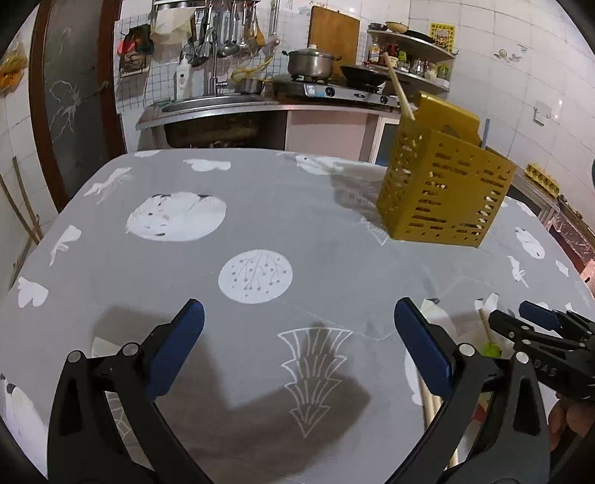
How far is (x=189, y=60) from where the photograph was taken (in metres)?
0.866

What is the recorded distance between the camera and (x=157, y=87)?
90.6 cm

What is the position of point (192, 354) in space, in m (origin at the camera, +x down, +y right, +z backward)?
(0.076, -0.071, -0.132)

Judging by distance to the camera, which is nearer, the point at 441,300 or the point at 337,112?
the point at 441,300

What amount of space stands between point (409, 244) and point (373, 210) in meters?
0.066

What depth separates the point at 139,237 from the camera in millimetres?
201

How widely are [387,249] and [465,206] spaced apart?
114mm

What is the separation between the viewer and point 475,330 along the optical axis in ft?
0.524

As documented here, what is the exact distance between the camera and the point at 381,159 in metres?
1.386

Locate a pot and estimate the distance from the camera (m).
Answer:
(309, 64), 0.936 m

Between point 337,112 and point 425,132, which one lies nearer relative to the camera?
point 425,132

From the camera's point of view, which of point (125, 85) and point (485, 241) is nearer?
point (485, 241)

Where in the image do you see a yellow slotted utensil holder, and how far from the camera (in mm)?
[445,192], 208 mm

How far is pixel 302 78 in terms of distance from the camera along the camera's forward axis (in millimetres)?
1015

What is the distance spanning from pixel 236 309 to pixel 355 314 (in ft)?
0.300

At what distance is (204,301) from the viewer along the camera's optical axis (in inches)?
6.48

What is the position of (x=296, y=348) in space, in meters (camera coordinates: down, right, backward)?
(0.073, -0.001, -0.147)

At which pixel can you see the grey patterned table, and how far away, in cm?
(260, 207), 26.2 cm

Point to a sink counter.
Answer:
[208, 106]

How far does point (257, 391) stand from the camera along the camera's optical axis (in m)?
0.121

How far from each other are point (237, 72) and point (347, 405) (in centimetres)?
146.7
